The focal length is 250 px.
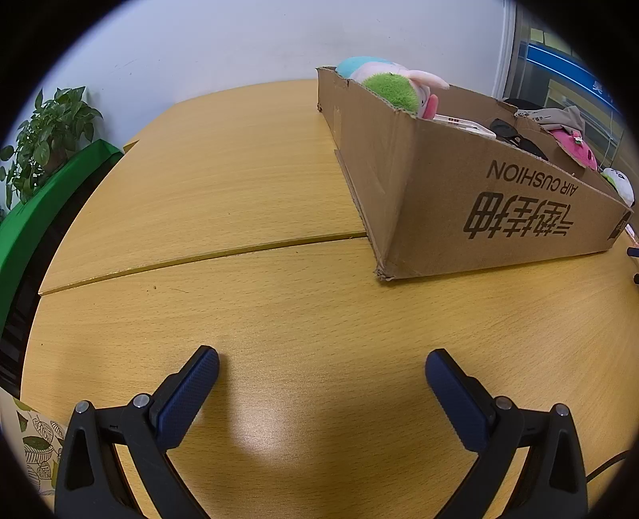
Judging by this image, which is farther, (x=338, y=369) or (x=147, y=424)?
(x=338, y=369)

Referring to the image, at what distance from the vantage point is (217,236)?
0.157 metres

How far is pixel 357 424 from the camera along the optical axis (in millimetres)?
95

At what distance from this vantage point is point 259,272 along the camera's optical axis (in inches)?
5.46

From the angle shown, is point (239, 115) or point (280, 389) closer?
point (280, 389)

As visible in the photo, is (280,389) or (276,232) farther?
(276,232)

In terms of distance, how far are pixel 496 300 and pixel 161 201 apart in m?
0.281

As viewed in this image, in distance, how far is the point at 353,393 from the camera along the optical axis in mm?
103

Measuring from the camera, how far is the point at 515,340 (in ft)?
0.355

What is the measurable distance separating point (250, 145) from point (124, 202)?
0.163 metres

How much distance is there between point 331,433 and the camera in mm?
94

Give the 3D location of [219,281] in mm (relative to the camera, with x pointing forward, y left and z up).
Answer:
(135, 60, -4)

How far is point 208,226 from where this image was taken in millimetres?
163

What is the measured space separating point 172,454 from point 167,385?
0.048m

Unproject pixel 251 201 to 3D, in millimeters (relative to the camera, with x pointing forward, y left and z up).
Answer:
(182, 55, 58)

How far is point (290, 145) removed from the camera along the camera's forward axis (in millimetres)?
253

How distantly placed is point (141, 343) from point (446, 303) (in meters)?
0.176

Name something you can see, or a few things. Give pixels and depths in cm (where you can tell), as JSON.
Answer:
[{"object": "potted plant", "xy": [48, 136]}, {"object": "cardboard box", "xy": [459, 208], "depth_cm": 9.8}]
